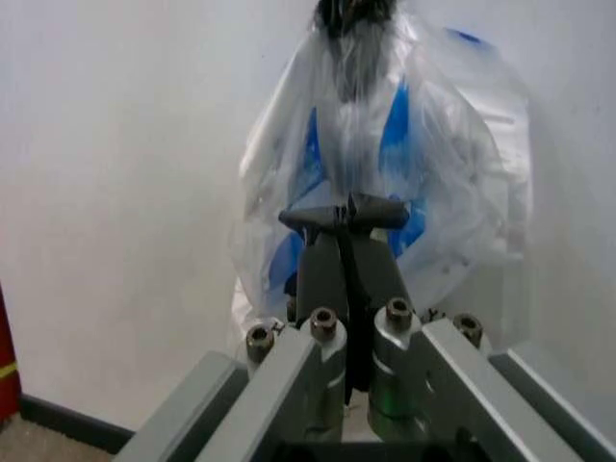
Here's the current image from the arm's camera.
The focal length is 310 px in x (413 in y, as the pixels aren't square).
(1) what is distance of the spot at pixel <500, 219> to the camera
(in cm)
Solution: about 28.9 centimetres
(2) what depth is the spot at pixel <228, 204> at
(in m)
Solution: about 0.462 metres
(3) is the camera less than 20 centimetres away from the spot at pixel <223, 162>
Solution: no
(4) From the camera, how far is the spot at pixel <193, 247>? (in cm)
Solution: about 49.6 centimetres
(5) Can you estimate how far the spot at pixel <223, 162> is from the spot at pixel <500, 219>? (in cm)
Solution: about 34.9 centimetres
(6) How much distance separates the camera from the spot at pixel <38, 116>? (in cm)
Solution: about 55.8 centimetres
